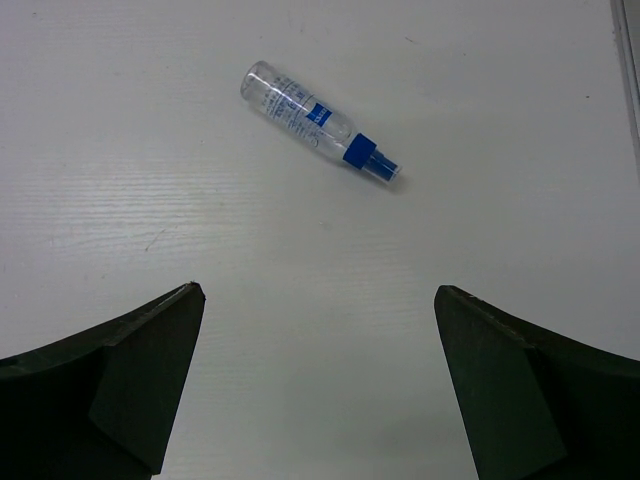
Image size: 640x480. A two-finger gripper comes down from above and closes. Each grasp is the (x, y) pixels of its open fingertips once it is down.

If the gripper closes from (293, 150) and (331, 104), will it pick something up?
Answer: Yes

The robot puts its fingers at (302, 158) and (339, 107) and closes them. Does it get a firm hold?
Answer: Yes

